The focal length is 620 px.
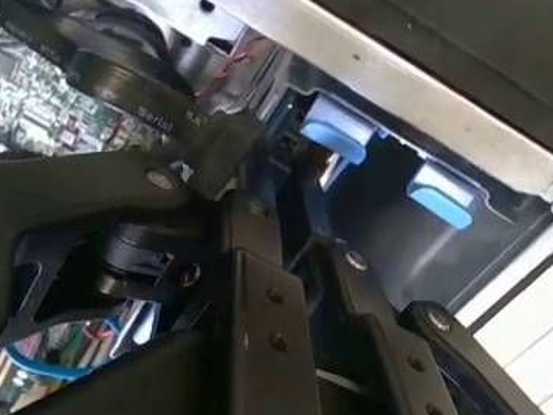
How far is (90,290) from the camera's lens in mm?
103

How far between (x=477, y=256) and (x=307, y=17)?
83mm

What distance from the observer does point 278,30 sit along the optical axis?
123mm

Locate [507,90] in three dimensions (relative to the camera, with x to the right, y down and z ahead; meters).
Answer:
(0.046, -0.023, 0.124)

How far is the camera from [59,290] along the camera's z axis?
100 mm

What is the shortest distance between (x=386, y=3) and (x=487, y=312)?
0.268ft

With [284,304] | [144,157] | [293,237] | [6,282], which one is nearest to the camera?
[6,282]

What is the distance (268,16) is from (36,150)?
23.6 centimetres

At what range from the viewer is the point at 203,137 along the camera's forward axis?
11.5 cm

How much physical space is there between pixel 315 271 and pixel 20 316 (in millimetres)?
59

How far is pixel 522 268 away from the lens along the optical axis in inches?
5.80

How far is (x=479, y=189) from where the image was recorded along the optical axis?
0.499ft

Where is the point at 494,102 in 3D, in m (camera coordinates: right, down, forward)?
(0.044, -0.021, 0.126)

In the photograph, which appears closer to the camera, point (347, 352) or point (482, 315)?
point (347, 352)

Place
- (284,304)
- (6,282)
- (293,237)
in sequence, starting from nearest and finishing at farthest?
(6,282) < (284,304) < (293,237)

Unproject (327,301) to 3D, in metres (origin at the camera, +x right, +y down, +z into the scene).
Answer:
(0.010, 0.018, 0.118)

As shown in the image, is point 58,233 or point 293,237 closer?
point 58,233

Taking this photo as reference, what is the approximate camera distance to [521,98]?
0.409 feet

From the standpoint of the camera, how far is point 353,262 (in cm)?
12.6

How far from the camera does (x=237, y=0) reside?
0.395 feet

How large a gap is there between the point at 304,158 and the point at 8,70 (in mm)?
205

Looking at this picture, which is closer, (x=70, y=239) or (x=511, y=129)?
(x=70, y=239)

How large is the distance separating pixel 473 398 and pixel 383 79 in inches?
2.48
